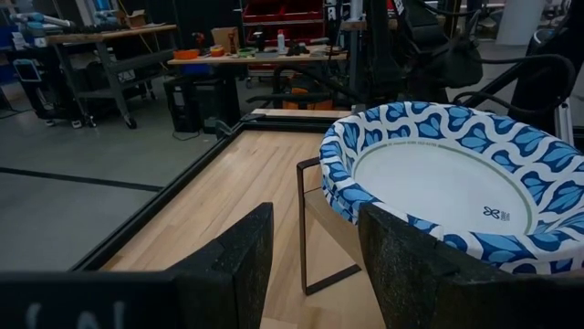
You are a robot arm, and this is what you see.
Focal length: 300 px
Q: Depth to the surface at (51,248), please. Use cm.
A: 172.5 cm from the camera.
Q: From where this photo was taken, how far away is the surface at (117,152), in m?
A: Roughly 2.895 m from the viewpoint.
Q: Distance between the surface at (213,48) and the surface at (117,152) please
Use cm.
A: Around 146.1 cm, point to point.
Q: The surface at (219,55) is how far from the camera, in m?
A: I'd say 3.192 m.
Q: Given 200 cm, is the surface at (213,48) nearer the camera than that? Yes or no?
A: no
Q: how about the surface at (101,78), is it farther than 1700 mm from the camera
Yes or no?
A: yes
